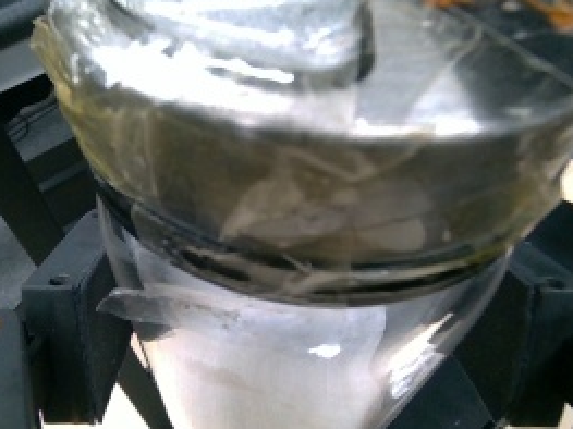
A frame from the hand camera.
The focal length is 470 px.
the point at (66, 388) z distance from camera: 7 cm
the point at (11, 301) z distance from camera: 120 cm
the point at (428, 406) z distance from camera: 32 cm
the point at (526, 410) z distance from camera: 8 cm
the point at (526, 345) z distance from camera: 8 cm
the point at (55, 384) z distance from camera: 7 cm
